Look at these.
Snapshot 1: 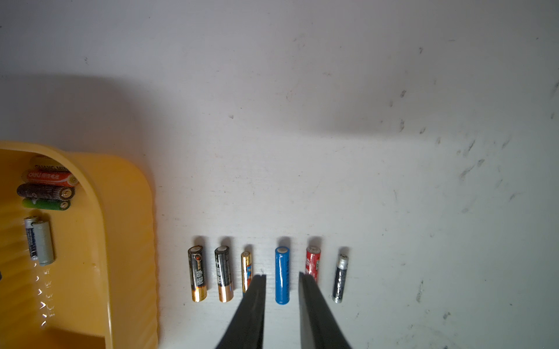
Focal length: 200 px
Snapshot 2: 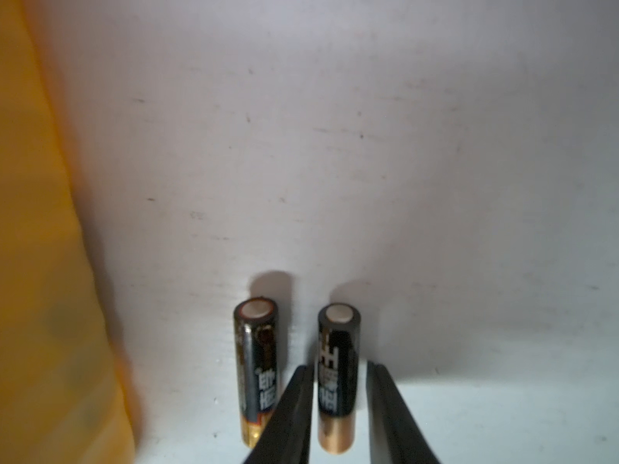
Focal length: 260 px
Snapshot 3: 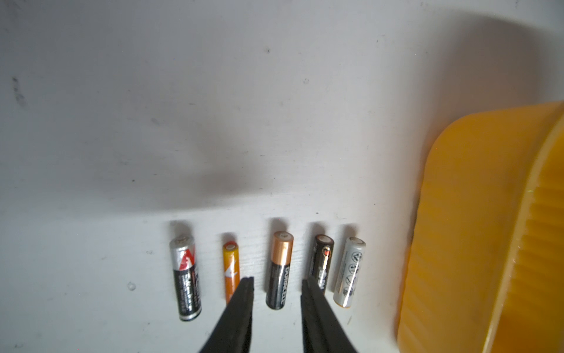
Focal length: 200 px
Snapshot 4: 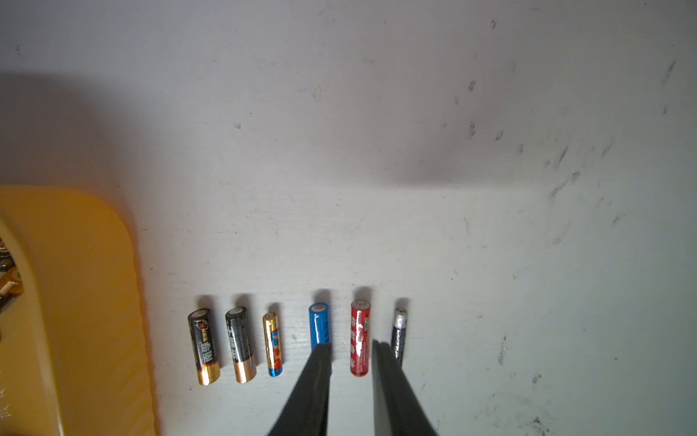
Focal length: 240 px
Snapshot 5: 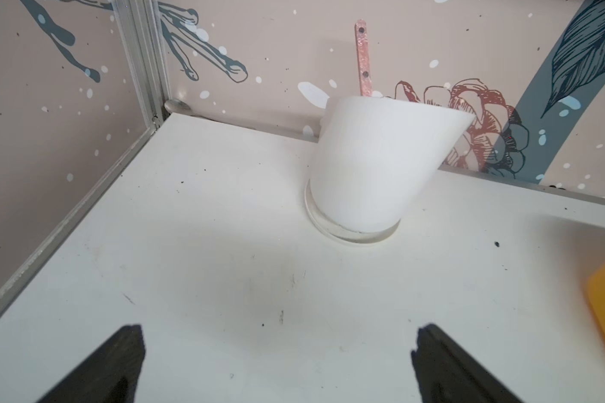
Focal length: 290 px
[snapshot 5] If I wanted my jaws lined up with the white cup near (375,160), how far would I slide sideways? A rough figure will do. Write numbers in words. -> right eight centimetres
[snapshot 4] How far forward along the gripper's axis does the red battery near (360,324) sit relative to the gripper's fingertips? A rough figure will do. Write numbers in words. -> five centimetres
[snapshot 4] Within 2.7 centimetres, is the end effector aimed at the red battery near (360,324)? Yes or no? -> no
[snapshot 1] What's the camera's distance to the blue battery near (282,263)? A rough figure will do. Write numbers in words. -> eighteen centimetres
